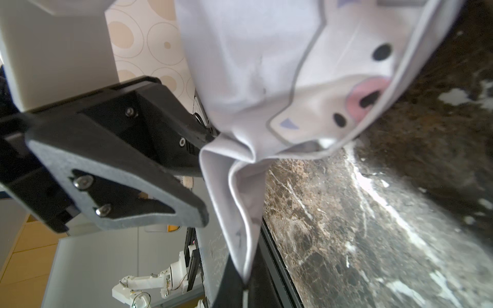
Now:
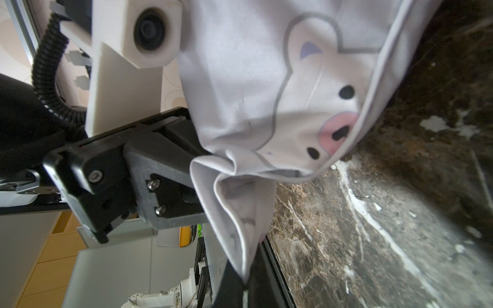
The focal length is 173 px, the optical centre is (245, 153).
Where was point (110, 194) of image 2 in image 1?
moved
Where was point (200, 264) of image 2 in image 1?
[191, 247]
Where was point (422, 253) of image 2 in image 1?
[429, 226]
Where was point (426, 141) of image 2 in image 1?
[444, 116]
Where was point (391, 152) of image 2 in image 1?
[404, 128]
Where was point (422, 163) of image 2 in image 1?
[437, 138]
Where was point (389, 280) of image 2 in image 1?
[392, 253]
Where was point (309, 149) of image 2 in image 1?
[337, 118]
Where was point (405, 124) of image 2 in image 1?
[422, 99]
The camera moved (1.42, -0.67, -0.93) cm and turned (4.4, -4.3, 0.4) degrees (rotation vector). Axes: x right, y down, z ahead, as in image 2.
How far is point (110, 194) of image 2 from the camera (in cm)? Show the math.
Match in image 1: it moved, so can't triangulate
Depth ≈ 11.2 cm
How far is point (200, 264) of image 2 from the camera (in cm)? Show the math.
Match in image 1: (191, 247)
Lens distortion: small, but non-square pixels can throw off triangulation
Depth ≈ 73.2 cm
